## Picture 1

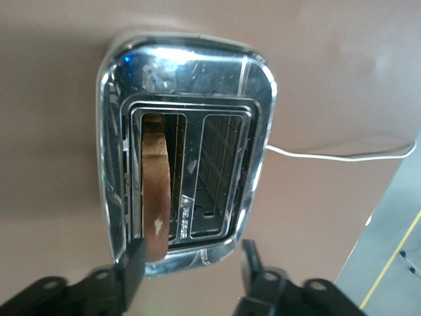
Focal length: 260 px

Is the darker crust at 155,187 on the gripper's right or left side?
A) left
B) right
A
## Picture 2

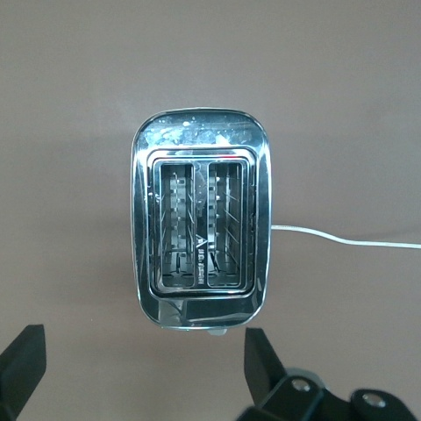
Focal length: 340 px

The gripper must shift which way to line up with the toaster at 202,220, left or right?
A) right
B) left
A
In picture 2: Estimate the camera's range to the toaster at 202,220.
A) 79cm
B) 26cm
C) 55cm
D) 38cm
D
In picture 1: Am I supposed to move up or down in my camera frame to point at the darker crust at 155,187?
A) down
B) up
B
